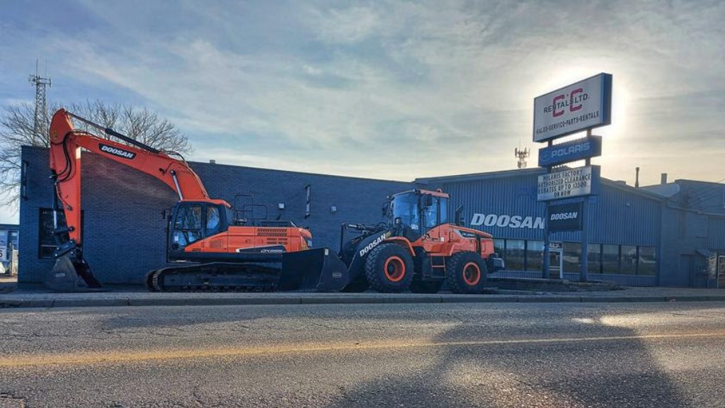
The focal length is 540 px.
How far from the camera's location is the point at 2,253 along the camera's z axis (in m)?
33.9

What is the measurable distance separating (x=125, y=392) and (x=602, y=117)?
20.8m

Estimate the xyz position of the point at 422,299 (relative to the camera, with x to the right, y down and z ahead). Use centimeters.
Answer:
(147, 236, 1332)

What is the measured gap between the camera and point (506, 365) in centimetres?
604

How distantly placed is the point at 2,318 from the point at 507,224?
25145mm

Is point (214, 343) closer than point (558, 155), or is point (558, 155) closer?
point (214, 343)

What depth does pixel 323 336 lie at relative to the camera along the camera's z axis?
7520 millimetres

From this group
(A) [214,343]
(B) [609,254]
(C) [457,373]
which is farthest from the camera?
(B) [609,254]

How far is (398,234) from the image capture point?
666 inches

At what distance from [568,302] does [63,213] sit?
604 inches

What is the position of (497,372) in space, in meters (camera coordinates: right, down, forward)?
(1.42, 1.78, 5.70)

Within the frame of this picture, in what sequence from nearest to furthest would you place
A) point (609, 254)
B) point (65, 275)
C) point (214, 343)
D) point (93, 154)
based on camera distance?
point (214, 343) → point (65, 275) → point (93, 154) → point (609, 254)

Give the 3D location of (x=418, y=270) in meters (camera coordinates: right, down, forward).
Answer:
(1.77, 2.13, 17.17)

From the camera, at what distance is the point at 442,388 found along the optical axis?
503 cm

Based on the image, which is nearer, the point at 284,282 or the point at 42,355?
the point at 42,355

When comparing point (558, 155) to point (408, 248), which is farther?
point (558, 155)

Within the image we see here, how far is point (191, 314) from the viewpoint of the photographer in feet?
30.6

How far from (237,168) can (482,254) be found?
1088cm

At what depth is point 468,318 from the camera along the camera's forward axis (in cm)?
980

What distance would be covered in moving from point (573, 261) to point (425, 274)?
687 inches

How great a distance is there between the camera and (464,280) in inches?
663

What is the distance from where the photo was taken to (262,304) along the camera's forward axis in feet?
38.5

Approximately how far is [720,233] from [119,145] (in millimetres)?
35874
